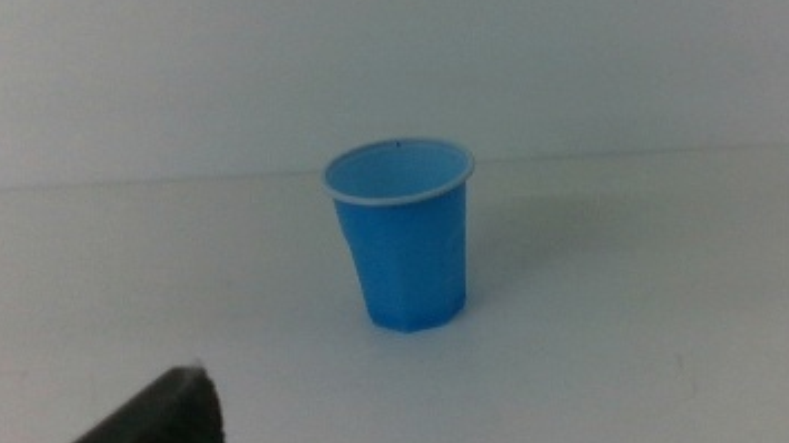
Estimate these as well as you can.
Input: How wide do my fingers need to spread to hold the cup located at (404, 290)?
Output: Around 0.056 m, I'd say.
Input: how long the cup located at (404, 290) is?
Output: Maybe 0.094 m.
